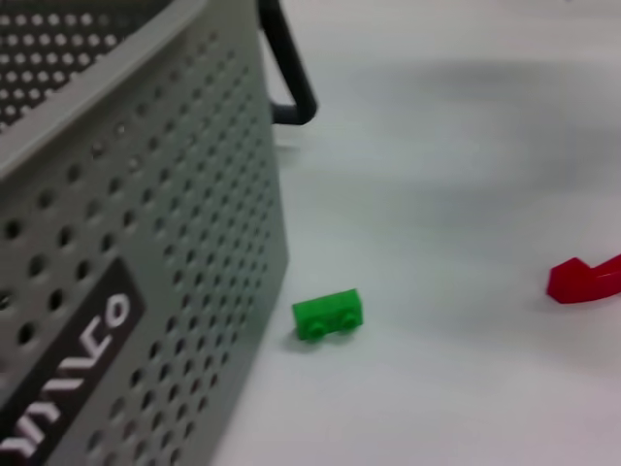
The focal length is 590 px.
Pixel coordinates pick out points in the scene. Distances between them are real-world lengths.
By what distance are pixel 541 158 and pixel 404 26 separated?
25.4 cm

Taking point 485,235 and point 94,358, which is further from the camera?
point 485,235

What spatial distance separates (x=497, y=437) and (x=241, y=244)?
4.83 inches

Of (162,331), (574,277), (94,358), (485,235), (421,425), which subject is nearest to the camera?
(94,358)

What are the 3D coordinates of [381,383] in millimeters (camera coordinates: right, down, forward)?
(33, 62, 252)

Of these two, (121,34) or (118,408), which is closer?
(118,408)

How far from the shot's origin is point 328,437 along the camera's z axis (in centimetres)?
23.5

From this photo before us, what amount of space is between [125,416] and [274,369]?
0.109m

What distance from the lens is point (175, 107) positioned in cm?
17.1

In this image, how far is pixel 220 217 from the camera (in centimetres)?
20.8

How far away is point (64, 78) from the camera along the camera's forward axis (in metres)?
0.321

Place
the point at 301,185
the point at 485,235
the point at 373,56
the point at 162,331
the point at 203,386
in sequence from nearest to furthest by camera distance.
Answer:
the point at 162,331, the point at 203,386, the point at 485,235, the point at 301,185, the point at 373,56

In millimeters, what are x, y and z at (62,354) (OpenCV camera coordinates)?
(-55, 27, 136)

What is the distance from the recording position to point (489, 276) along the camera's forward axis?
0.967ft

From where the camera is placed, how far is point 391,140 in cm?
40.6

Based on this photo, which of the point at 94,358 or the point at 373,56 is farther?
the point at 373,56

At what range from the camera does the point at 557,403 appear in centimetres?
23.6

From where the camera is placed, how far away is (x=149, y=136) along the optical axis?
0.524ft

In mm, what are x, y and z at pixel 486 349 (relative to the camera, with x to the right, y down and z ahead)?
(80, 49, 260)

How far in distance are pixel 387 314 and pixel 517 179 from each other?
5.26 inches

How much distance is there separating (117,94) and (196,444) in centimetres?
12.2

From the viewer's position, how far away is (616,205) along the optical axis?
32.6cm

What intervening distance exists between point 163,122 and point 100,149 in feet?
0.096
